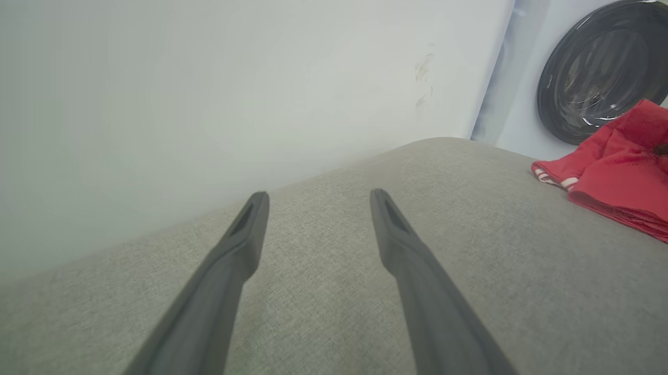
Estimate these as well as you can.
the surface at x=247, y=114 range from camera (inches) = 15.4
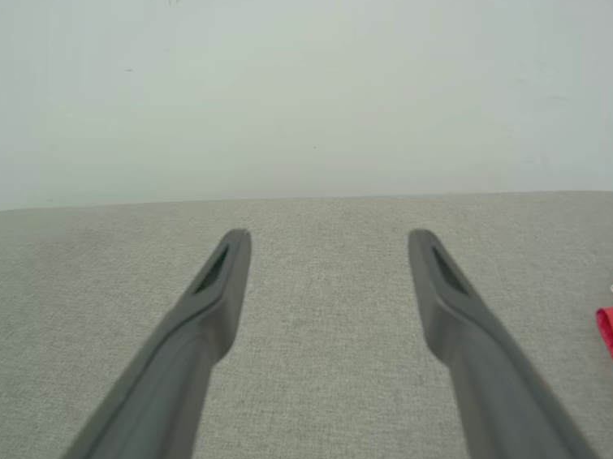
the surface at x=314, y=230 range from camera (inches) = 17.4
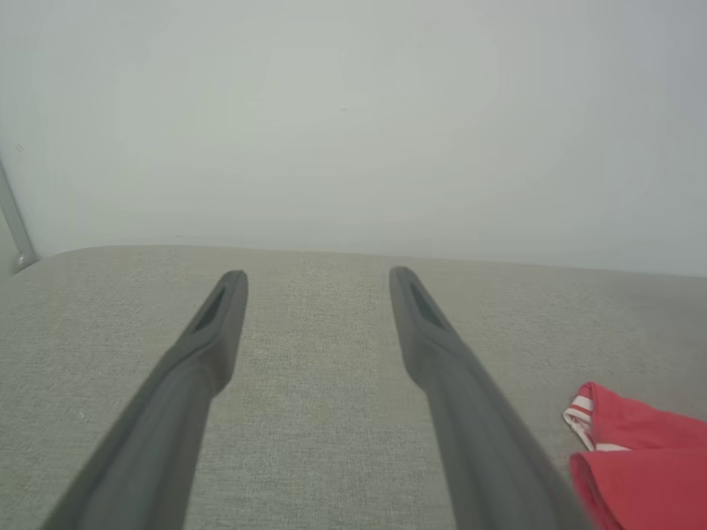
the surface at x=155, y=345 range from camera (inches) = 11.3
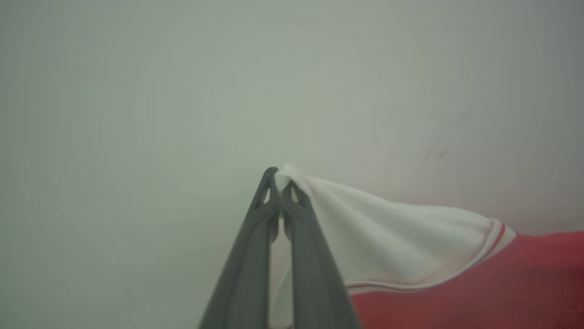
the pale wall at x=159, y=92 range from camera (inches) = 6.5
